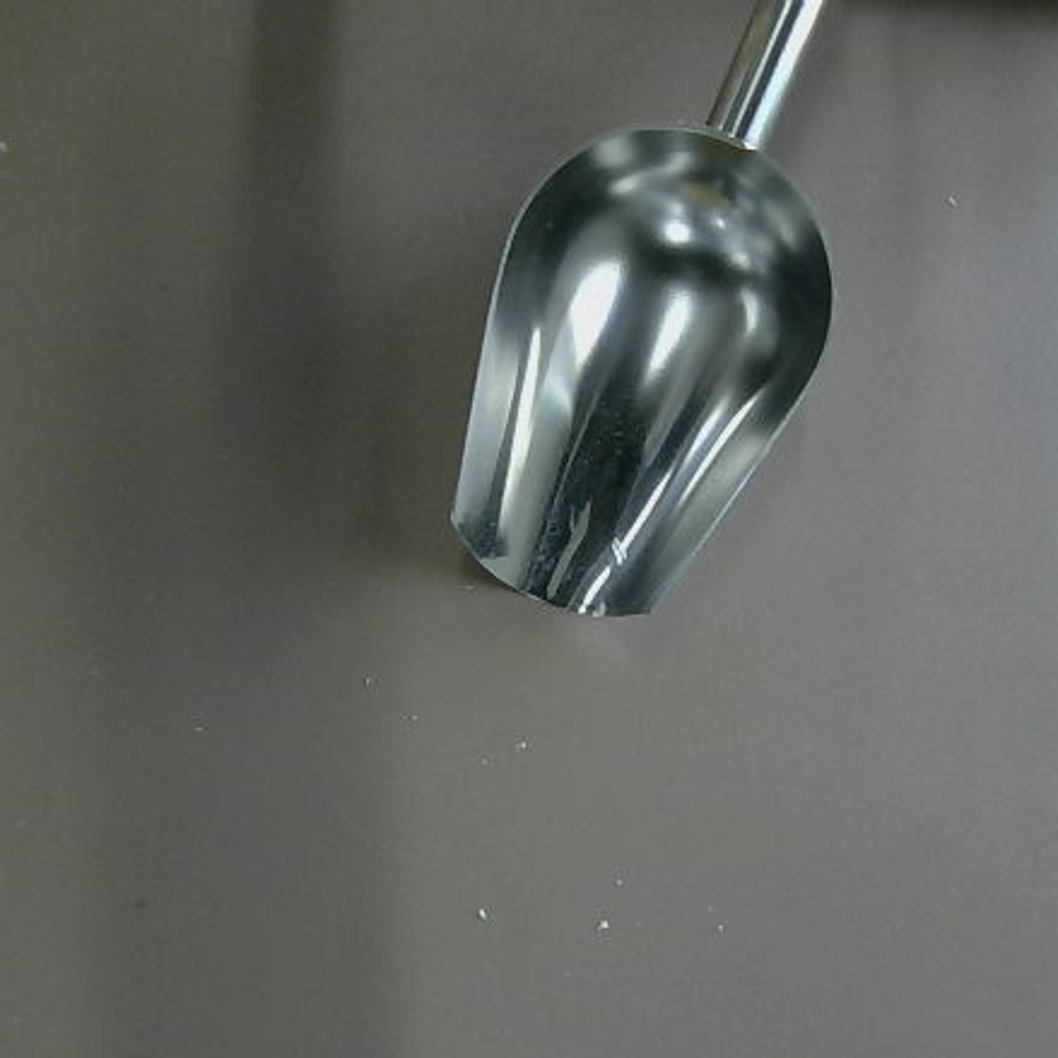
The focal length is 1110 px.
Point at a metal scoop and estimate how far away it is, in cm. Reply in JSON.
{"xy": [663, 290], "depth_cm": 33.6}
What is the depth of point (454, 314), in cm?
35.5
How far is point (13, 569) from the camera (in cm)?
34.5
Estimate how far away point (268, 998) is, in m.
0.353
